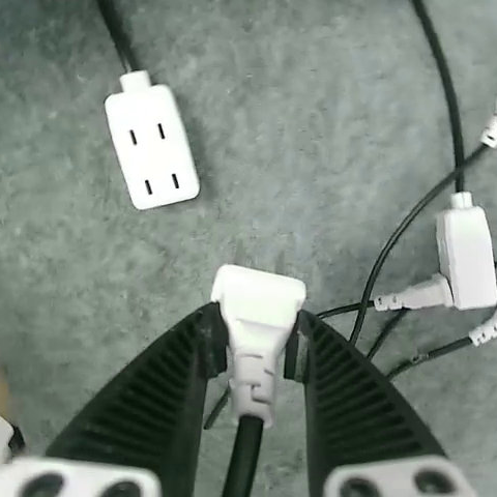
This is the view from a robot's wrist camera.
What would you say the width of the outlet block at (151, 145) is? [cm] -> I'd estimate 3.0 centimeters.
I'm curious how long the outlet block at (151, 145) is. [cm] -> About 5.6 centimeters.
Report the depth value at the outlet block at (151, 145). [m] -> Depth: 0.200 meters.
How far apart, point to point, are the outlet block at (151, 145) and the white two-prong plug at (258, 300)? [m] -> Around 0.106 meters.
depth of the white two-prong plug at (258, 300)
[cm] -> 12.7 centimeters, roughly.
